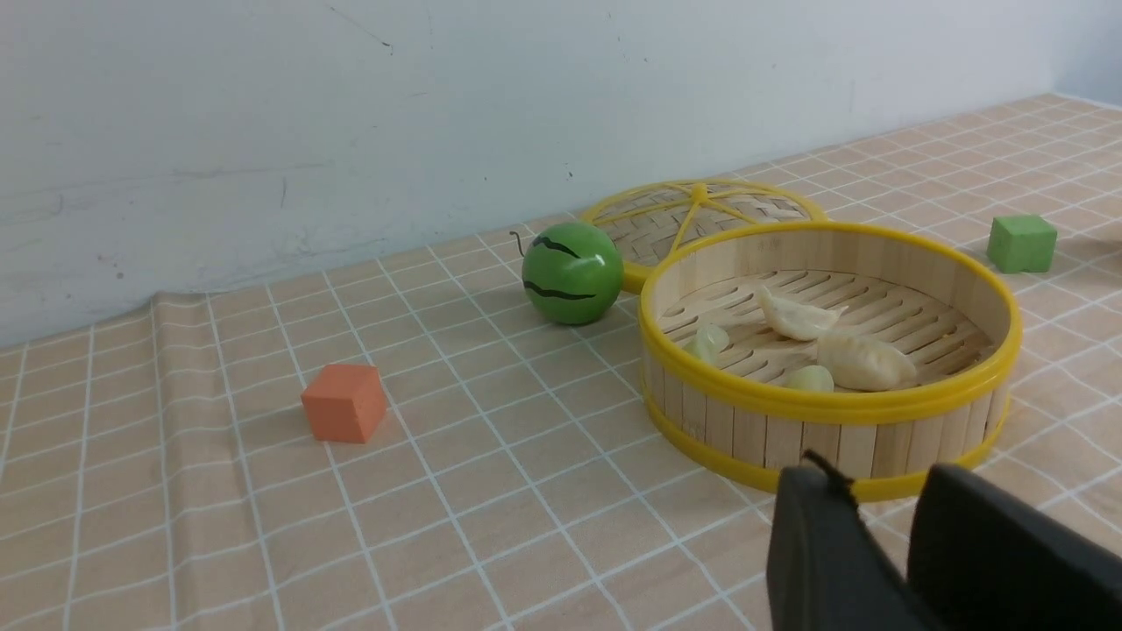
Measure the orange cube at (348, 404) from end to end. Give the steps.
Real span ~ 5.2 cm
Edges: (302, 404), (386, 404)
Span in the image = 386 - 302 = 84 px
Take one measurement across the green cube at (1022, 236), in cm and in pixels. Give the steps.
Real span ~ 4.3 cm
Edges: (1022, 215), (1022, 271)
Span in the image = 271 - 215 = 56 px
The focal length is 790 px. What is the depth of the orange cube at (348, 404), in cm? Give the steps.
Distance from the camera = focal length * real span / span in the image = 790 * 5.2 / 84 = 48.9 cm
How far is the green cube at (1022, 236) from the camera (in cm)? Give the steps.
Distance from the camera = focal length * real span / span in the image = 790 * 4.3 / 56 = 60.7 cm
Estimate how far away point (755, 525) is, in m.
0.413
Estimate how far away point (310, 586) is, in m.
0.402
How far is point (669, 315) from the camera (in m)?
0.520
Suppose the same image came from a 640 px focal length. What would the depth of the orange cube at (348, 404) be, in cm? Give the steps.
Distance from the camera = focal length * real span / span in the image = 640 * 5.2 / 84 = 39.6 cm
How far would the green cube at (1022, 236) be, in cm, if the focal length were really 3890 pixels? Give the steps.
Distance from the camera = focal length * real span / span in the image = 3890 * 4.3 / 56 = 298.7 cm
